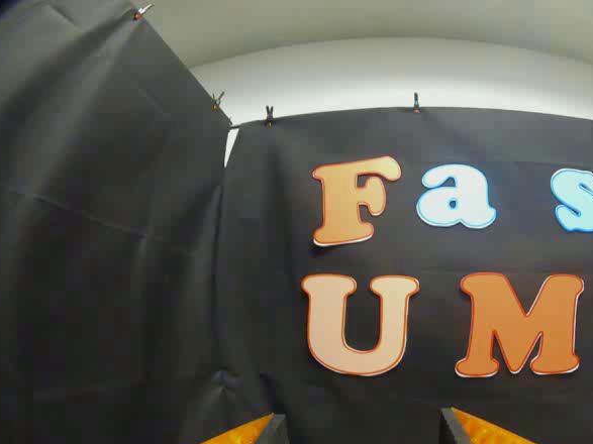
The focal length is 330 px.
the surface at (208, 48) vs the surface at (567, 95), which is further away
Reply in plain English. I'd go with the surface at (208, 48).
In this picture, how far from the camera is the surface at (288, 160)? Reply in plain English. Roughly 107 cm from the viewpoint.
Where along the depth axis is the surface at (320, 85), counting from the camera? Reply in plain English. Close to 192 cm.
Give the depth of the surface at (194, 406) relative to the camera. Reply in plain English. Around 67 cm.
Which lies at the greater depth: the surface at (479, 88) or the surface at (278, 64)? Reply in plain English. It would be the surface at (278, 64).
How far is the surface at (479, 88) from the surface at (208, 48)? Reply in plain English. Estimated: 210 cm.
